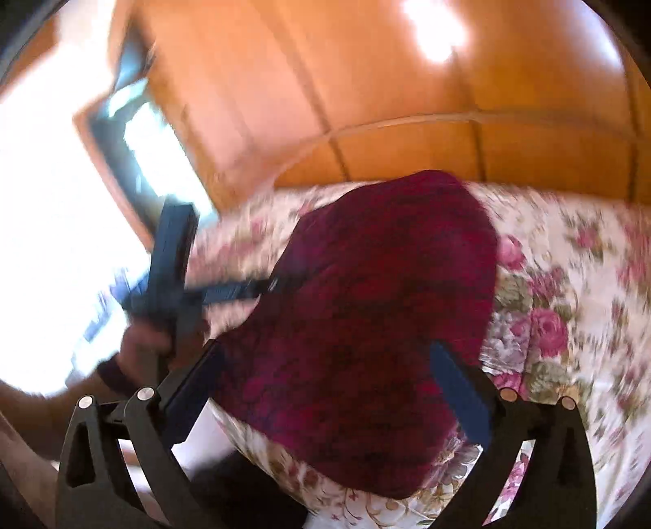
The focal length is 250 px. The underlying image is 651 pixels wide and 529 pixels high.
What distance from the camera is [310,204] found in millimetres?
556

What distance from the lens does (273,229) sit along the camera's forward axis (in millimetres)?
540

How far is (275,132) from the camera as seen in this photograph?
0.728 metres

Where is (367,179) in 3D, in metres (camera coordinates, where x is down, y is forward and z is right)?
(-0.266, 0.672, 0.119)

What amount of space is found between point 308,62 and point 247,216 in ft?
1.508

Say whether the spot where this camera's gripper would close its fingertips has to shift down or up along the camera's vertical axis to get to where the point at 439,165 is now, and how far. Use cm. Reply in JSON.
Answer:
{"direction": "up", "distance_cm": 28.9}

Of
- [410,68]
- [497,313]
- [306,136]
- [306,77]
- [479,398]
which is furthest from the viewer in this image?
[306,136]

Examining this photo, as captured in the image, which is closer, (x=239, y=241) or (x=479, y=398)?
(x=479, y=398)

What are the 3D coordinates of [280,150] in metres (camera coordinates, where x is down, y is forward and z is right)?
(-0.420, 0.780, -0.156)

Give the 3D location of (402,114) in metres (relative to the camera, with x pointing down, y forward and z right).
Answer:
(-0.362, 0.468, 0.175)

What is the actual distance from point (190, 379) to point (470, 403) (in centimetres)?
9.6

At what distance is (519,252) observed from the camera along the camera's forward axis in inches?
9.07

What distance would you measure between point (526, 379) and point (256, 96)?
3.011ft

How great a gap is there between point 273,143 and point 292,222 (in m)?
0.433

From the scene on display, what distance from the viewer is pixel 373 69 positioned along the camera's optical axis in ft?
1.367

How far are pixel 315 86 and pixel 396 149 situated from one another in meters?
0.273

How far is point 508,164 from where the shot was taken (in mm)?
392

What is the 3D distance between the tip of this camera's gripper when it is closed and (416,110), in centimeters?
54.2

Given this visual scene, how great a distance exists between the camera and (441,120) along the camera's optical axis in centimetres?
42.6

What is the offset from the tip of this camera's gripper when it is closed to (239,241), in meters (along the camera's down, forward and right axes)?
(-0.112, 0.442, -0.207)

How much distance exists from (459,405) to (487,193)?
14.46 inches

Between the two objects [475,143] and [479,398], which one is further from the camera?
[475,143]

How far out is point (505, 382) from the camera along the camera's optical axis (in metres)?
0.151

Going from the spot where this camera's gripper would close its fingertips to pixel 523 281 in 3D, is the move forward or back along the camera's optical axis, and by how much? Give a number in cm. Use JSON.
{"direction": "forward", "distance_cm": 7.6}

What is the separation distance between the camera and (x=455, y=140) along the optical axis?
43.8 cm

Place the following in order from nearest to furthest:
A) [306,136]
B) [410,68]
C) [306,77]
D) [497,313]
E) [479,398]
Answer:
[479,398] → [497,313] → [410,68] → [306,77] → [306,136]

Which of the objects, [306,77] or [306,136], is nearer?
[306,77]
